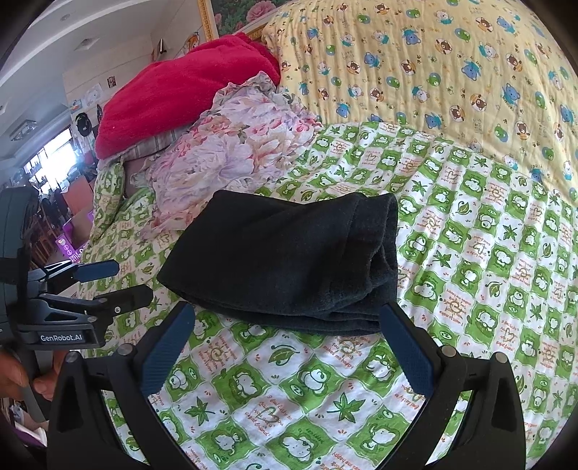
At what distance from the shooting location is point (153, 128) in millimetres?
388

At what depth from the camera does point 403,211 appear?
0.268 meters

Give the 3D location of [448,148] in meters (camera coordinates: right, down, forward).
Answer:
(0.275, -0.152, 0.280)

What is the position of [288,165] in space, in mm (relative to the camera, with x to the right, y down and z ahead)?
(4, -144, 424)

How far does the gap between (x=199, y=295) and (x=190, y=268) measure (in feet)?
0.112

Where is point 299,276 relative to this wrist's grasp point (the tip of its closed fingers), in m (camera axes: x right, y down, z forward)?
(0.009, -0.005, 0.048)

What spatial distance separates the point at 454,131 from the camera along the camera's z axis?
283 millimetres

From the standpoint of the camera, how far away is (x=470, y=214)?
0.226 m

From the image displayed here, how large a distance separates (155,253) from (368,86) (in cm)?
51.4

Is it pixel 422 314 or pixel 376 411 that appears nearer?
pixel 376 411

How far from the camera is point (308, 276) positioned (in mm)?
175

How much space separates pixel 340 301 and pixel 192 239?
0.586 feet

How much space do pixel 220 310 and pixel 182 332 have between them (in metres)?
0.132

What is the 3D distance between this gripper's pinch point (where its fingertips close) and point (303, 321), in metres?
0.076

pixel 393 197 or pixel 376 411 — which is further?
pixel 393 197

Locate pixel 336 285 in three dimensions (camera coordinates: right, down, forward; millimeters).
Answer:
(36, 34, 154)

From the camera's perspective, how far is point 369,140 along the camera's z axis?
38.5 cm

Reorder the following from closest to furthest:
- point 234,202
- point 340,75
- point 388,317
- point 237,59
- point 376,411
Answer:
1. point 388,317
2. point 376,411
3. point 234,202
4. point 340,75
5. point 237,59

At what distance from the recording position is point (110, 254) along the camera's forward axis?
353mm

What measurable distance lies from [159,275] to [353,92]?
1.577 feet

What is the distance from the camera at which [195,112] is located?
42.8cm

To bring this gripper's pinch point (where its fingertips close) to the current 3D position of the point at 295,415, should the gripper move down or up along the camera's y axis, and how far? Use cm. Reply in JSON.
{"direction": "down", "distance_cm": 10.8}

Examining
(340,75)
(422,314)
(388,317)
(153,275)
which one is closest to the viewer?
(388,317)

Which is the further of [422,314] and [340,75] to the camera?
[340,75]

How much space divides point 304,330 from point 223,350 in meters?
0.084

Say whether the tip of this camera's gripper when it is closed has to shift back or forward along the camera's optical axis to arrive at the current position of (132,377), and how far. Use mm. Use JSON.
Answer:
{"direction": "back", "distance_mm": 80}

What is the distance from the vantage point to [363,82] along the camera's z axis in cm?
35.4
